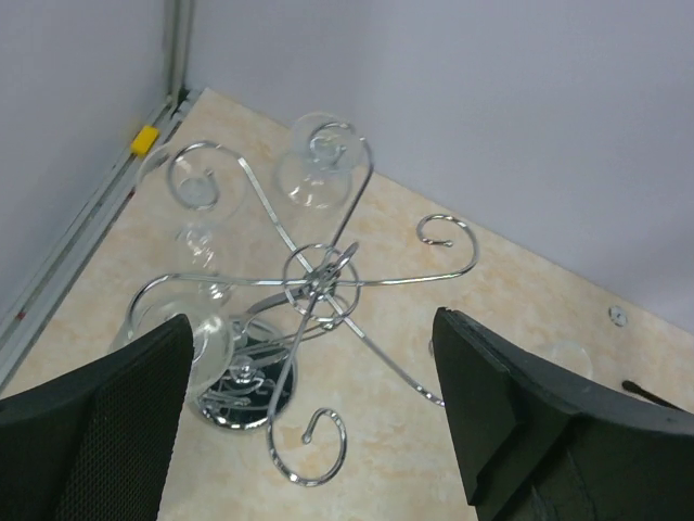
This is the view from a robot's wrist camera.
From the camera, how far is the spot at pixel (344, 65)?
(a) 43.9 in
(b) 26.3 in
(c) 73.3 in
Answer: (b)
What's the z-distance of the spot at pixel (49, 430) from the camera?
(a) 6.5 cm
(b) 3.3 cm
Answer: (a)
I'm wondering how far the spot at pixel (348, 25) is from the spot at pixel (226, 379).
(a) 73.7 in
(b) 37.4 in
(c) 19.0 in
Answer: (c)
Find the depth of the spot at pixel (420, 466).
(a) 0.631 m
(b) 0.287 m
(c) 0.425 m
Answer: (a)
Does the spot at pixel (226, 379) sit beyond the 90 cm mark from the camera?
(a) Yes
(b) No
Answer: (b)
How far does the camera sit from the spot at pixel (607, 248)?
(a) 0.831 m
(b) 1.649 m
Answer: (a)
